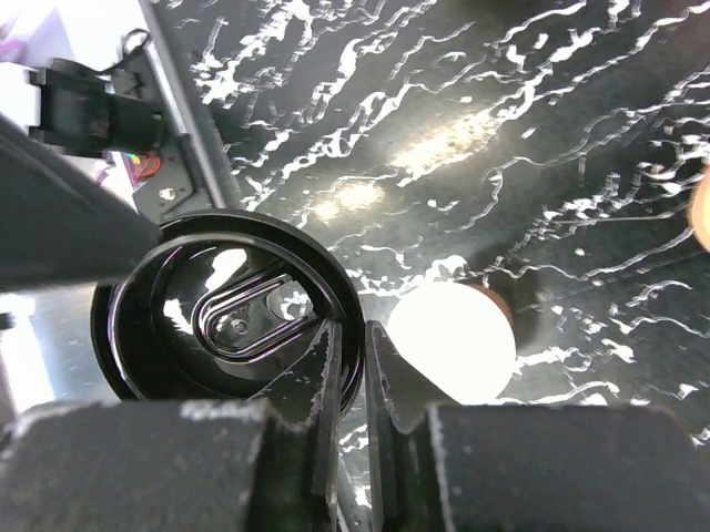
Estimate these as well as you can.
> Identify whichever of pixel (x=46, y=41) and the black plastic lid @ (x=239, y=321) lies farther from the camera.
Pixel (x=46, y=41), by depth.
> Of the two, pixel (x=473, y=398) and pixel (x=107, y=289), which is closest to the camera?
Closer: pixel (x=107, y=289)
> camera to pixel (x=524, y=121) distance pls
Roughly 35 cm.
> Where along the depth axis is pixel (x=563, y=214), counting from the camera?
I'd say 34 cm.
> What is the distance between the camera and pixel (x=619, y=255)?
The depth is 32 cm.
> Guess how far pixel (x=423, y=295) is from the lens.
30 cm.
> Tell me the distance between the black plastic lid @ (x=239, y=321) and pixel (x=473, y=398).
About 19 cm, straight-line.
